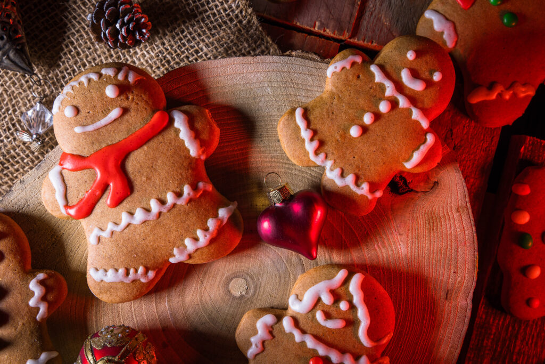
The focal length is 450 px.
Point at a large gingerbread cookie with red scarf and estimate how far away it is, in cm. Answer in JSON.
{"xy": [137, 181], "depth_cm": 18.0}
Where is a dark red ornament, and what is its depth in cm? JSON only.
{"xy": [293, 220], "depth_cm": 18.0}
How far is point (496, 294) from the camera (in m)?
0.222
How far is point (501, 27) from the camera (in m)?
0.194
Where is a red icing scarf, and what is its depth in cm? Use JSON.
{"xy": [109, 167], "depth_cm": 17.9}
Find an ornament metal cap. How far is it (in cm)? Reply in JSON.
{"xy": [278, 190], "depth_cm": 18.2}
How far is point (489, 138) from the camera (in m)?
0.220
